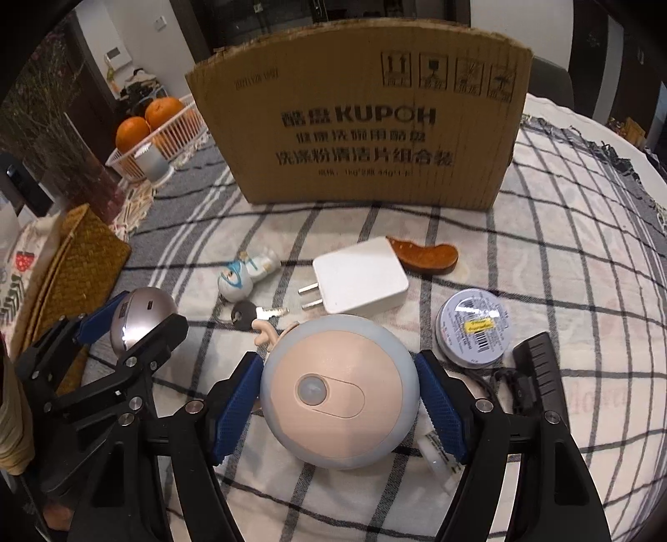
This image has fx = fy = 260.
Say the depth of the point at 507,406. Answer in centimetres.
about 12 centimetres
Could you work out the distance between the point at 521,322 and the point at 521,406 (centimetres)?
about 6 centimetres
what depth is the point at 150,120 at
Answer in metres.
about 0.29 metres
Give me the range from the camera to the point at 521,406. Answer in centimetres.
about 11 centimetres
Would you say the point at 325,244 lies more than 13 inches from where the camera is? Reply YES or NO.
NO
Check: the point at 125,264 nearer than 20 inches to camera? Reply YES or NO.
YES
